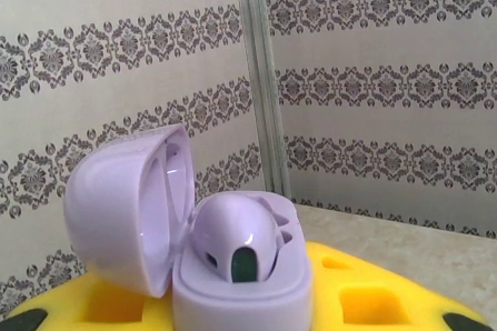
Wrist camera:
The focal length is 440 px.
Input: What horizontal direction, left or right, takes the lilac charging case at (138,230) to the earbud in this picture?
Output: right
Input: Does the earbud come in narrower than 3 centimetres? (Y/N)
Output: Y
